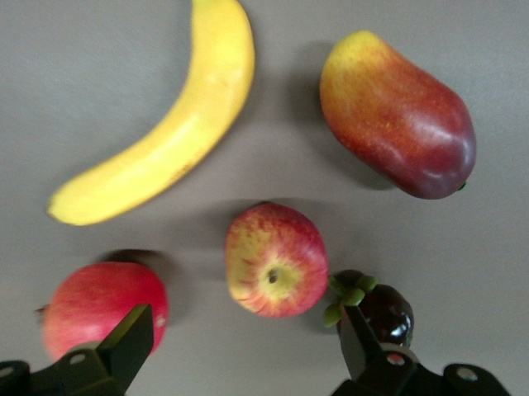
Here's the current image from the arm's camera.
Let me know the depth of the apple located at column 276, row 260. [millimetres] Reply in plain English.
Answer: From the lens, the apple located at column 276, row 260 is about 194 millimetres away.
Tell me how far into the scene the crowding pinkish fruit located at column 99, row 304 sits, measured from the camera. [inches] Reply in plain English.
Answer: Relative to the camera, the crowding pinkish fruit located at column 99, row 304 sits at a depth of 7.7 inches.
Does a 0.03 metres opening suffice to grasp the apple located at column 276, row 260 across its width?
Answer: no
